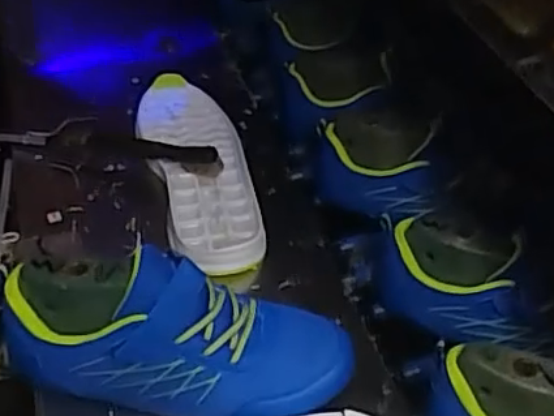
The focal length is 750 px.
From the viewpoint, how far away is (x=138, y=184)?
684mm

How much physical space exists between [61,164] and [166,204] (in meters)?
0.12

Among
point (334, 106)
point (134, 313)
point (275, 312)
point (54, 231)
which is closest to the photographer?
point (134, 313)

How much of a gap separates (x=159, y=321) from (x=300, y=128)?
14.17 inches

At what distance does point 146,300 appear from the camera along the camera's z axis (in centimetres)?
47.8

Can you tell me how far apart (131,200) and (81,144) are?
0.257 feet

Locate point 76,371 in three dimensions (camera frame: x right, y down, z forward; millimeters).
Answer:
(-131, 105, 500)

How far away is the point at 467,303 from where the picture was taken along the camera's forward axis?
58.0cm

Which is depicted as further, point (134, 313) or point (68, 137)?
point (68, 137)

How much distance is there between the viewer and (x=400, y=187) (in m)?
0.68

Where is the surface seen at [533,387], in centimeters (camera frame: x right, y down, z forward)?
(16.5, 11.4, 49.0)

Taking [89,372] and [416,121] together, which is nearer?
[89,372]

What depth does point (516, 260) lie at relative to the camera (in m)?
0.56

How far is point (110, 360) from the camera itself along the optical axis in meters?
0.49

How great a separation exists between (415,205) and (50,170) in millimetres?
341

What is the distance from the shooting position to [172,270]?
47.7 cm

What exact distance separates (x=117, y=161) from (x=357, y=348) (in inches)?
11.16

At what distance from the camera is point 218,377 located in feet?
1.63

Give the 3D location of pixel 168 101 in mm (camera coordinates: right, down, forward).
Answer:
(-109, -109, 749)

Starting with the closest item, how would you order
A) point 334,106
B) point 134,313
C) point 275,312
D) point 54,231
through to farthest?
point 134,313 < point 275,312 < point 54,231 < point 334,106

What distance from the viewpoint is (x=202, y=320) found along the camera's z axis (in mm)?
490

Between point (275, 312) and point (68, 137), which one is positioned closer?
point (275, 312)

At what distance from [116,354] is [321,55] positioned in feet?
1.41
